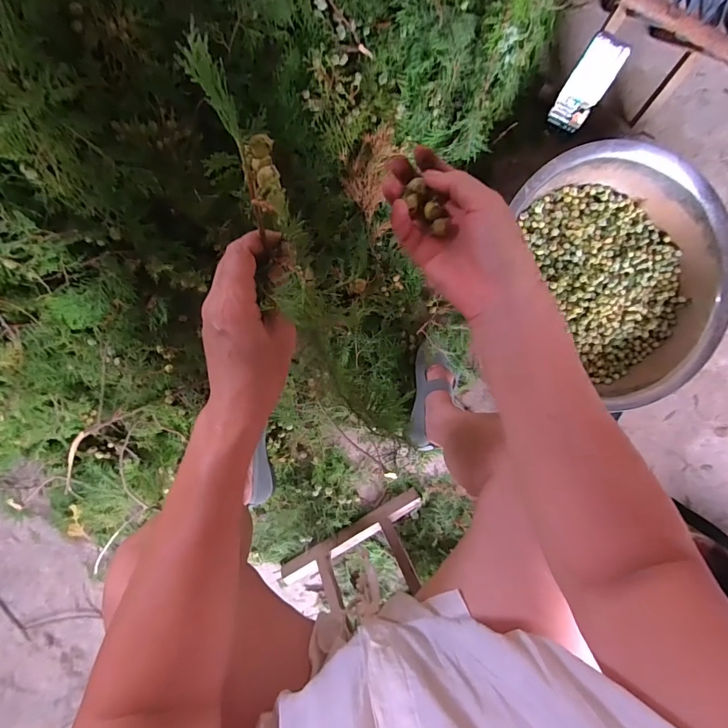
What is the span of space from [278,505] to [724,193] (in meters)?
1.129

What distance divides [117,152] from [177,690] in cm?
57.9

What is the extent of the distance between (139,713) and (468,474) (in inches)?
14.17

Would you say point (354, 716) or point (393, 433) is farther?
point (393, 433)

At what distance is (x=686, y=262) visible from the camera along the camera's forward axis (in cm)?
74.7

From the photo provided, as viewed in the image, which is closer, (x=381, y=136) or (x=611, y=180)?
(x=381, y=136)

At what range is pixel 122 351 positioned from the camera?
25.40 inches

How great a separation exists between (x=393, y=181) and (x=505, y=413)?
191mm

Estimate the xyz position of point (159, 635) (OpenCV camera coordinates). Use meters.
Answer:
(-0.129, 0.171, 0.250)

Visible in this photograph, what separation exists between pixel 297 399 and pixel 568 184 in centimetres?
64.2

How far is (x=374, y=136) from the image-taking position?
610 millimetres

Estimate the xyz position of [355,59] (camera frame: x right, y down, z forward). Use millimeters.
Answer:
(-13, -442, 575)

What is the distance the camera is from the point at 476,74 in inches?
24.30

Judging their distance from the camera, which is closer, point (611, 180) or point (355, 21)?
point (355, 21)

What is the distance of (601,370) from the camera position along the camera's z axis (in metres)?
0.776

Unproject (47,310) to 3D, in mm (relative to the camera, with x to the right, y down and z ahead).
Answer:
(-467, -79, 585)

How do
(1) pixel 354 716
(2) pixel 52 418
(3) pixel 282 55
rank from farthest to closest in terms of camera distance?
(2) pixel 52 418 → (3) pixel 282 55 → (1) pixel 354 716

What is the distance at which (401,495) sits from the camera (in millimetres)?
819

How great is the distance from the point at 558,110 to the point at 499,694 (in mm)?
905

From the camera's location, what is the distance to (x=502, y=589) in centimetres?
38.0

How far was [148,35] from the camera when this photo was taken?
0.495 m

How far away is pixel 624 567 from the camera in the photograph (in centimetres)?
26.3

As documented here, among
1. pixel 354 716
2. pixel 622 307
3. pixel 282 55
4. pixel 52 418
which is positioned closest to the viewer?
pixel 354 716
